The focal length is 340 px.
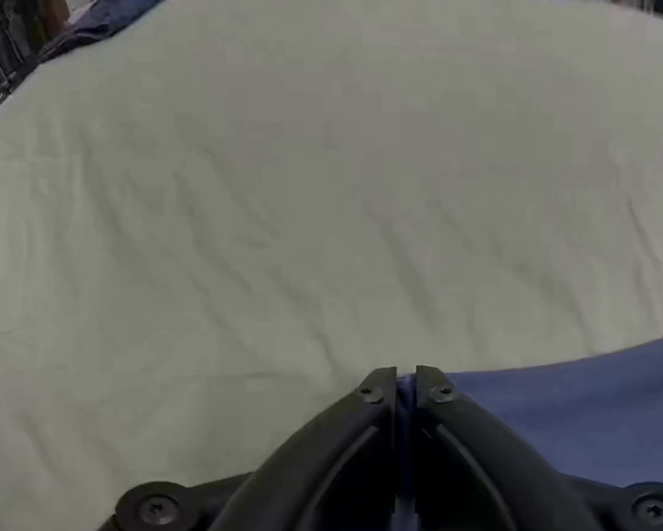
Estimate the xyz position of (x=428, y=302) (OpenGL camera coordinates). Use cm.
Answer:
(5.5, -2.2, -19.2)

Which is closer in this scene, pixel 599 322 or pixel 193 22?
pixel 599 322

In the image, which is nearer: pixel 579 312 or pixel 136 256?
pixel 579 312

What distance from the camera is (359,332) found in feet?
0.617

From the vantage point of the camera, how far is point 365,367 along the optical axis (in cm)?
17.8

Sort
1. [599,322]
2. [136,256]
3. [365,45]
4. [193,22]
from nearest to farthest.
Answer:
1. [599,322]
2. [136,256]
3. [365,45]
4. [193,22]

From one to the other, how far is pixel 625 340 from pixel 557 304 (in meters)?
0.054

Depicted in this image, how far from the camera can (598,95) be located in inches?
10.74

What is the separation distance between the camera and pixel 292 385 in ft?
0.584

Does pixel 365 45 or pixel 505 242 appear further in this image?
pixel 365 45

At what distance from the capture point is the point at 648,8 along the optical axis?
74.32 inches

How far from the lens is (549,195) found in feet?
0.709

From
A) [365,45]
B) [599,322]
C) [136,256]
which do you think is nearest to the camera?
[599,322]

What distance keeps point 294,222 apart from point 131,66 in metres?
0.407

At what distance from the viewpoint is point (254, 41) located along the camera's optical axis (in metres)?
0.386

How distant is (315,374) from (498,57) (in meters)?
0.391

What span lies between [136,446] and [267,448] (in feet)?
0.266

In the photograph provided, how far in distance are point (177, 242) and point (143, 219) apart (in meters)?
0.044

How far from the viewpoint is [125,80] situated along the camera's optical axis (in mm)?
373

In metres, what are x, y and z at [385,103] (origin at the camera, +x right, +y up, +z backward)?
(0.046, 0.147, -0.286)

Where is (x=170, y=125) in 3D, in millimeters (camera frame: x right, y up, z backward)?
(-165, 130, -302)

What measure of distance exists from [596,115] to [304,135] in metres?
0.297

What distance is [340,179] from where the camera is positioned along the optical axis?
0.244 m
